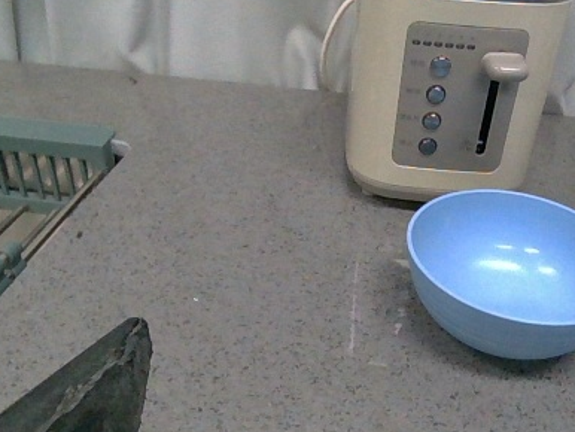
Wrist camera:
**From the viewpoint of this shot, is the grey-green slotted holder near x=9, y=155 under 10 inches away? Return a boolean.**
false

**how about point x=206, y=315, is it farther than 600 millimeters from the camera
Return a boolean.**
false

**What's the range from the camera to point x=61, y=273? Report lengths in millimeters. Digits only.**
417

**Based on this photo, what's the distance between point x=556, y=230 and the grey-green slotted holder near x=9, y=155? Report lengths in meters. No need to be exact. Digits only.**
0.53

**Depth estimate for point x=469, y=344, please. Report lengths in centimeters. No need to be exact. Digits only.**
33

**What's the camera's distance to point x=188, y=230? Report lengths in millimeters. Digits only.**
463

